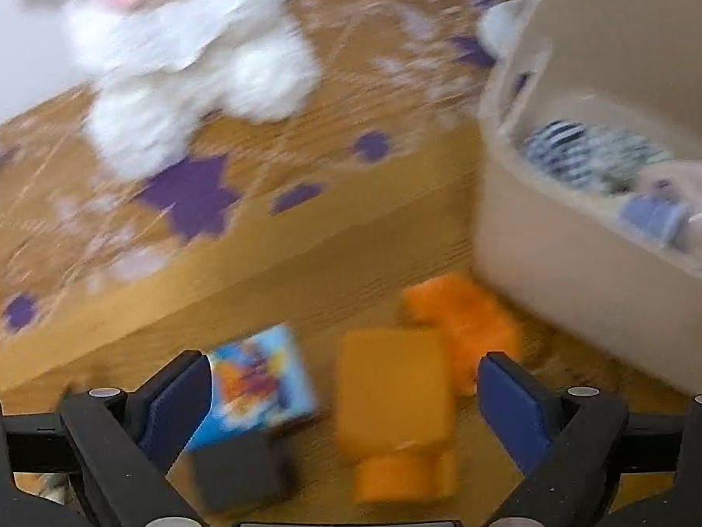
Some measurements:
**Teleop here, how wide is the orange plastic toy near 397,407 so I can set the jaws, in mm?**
Just about 51 mm.

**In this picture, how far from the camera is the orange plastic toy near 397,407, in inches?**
Somewhere near 9.5 in.

